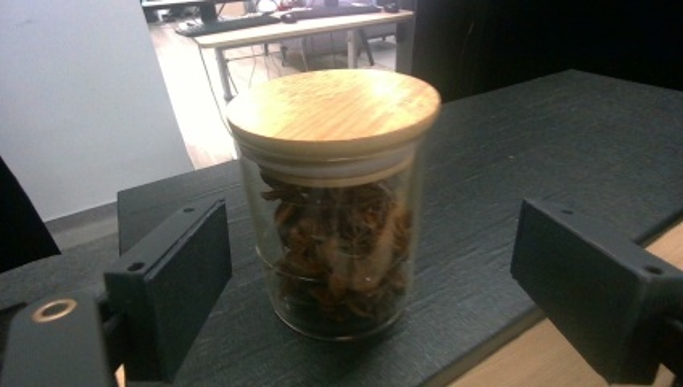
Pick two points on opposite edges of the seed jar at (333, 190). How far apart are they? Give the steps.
Real size: about 10.1 cm
Edge pixels: (333, 70), (333, 339)
Apparent size = 339 - 70 = 269 px
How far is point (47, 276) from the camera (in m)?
1.233
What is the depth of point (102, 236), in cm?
144.4
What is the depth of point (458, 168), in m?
0.238
